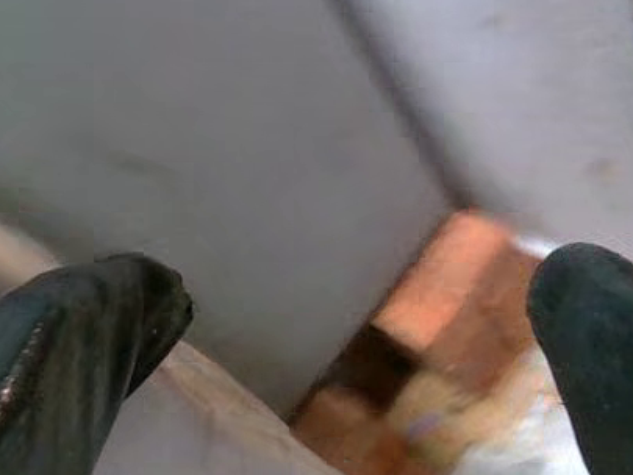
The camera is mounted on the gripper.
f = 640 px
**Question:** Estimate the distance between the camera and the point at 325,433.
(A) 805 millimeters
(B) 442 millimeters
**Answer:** A

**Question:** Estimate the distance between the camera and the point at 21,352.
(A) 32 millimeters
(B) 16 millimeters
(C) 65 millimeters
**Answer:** C

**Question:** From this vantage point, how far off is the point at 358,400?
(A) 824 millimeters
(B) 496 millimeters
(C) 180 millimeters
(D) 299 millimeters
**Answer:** A

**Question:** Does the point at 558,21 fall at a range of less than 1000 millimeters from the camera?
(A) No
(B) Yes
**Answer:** B

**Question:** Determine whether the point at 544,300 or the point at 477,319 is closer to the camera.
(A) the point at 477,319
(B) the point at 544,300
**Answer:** B

